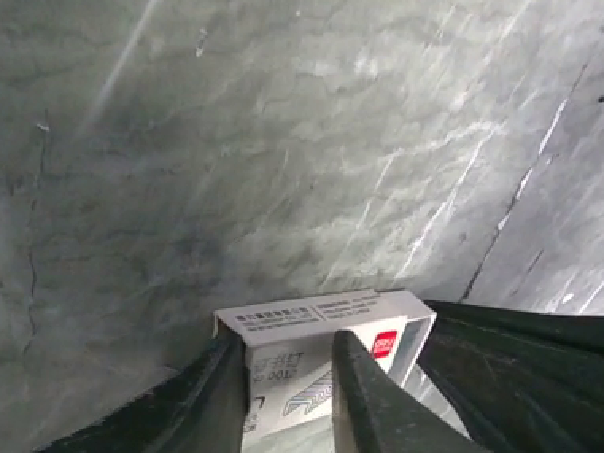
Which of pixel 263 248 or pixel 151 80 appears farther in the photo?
pixel 263 248

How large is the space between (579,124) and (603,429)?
0.103m

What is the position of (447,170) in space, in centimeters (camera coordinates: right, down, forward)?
(4.0, -1.5, 16.9)

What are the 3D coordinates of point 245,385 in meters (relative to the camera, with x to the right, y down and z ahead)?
(-0.013, 0.036, 0.139)

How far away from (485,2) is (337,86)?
44mm

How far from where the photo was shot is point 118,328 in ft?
0.420

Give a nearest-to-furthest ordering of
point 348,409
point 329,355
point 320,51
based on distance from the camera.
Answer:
point 348,409, point 320,51, point 329,355

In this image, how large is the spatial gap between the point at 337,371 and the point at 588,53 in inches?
5.02

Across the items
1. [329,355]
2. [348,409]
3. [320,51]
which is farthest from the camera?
[329,355]

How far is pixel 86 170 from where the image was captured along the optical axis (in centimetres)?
10.7

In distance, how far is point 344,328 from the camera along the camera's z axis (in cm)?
15.1

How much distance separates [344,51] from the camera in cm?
12.8

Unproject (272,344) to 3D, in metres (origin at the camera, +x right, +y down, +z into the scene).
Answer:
(-0.006, 0.026, 0.138)

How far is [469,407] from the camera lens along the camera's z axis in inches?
7.13

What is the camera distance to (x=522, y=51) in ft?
0.533

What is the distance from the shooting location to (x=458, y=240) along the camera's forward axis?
0.628ft

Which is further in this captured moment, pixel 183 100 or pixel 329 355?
pixel 329 355

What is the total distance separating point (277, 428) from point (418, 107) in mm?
87

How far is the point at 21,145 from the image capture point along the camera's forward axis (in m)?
0.099

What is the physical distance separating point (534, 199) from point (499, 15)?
76mm

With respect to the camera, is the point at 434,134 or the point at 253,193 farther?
the point at 434,134

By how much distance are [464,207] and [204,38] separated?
10.3cm

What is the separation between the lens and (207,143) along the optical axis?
11.9cm
